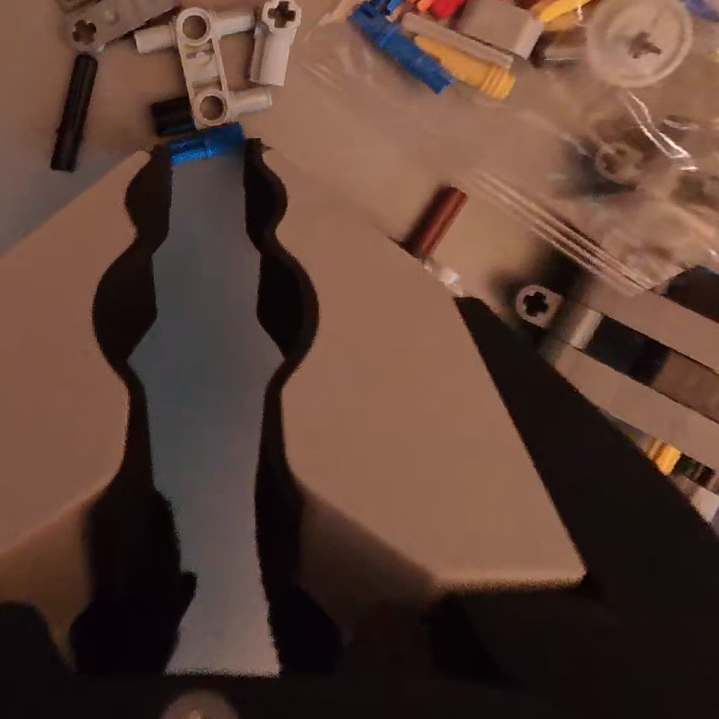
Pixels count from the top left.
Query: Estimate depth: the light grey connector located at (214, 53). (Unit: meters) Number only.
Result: 0.136
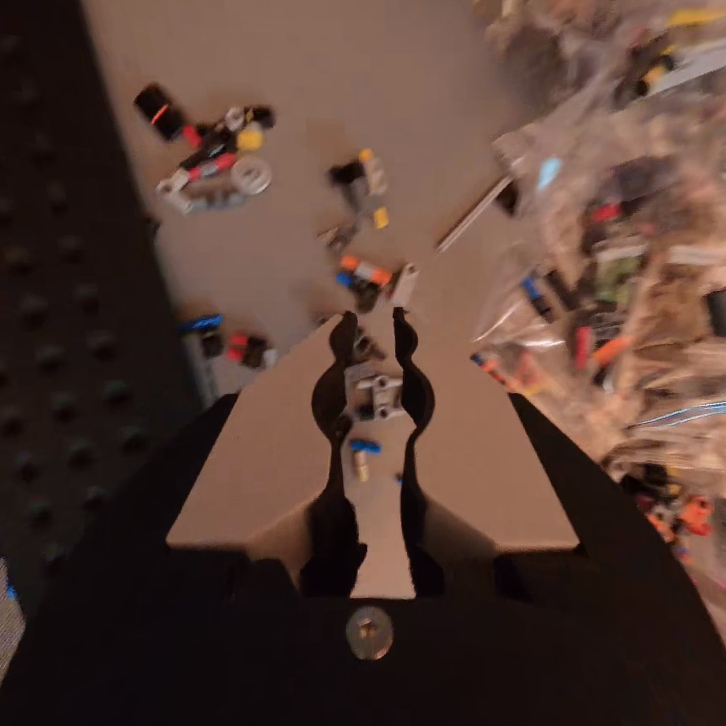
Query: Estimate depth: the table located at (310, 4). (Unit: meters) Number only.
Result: 0.206
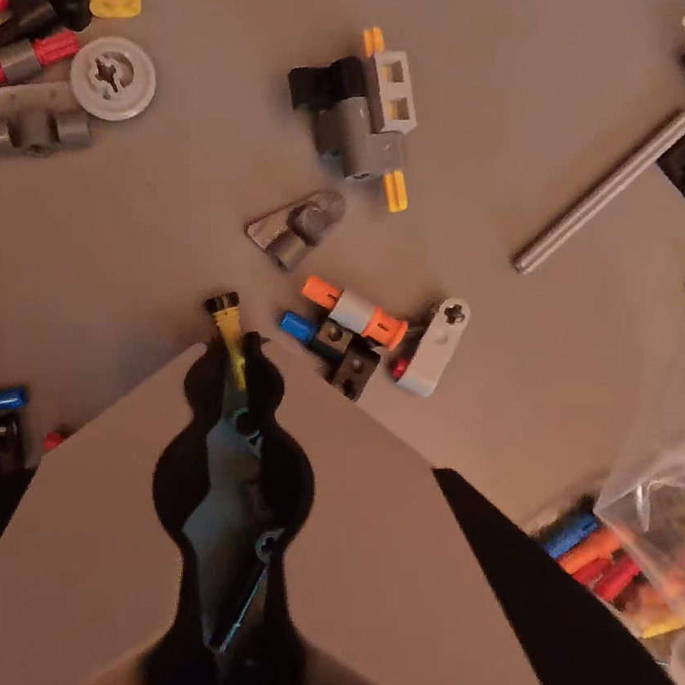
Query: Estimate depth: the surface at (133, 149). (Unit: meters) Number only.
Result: 0.151
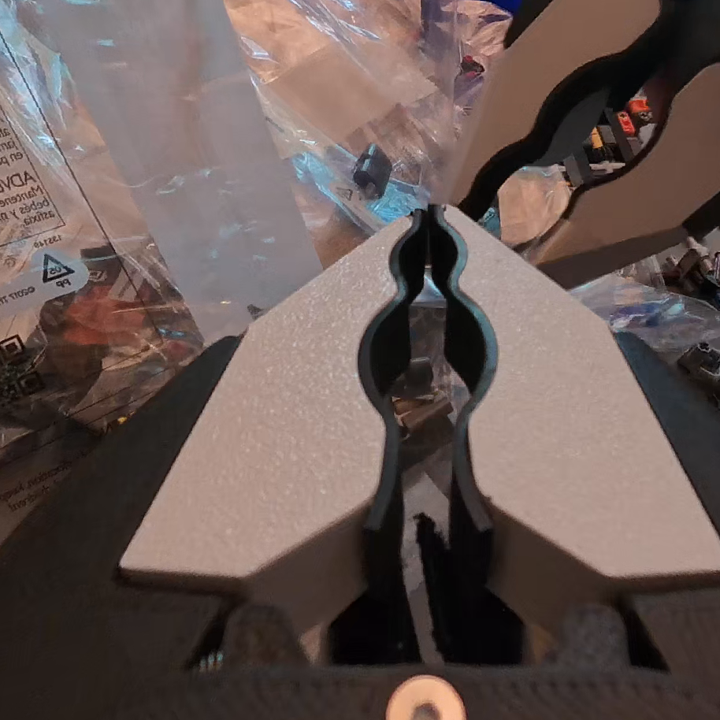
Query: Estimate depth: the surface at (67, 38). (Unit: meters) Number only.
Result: 0.149
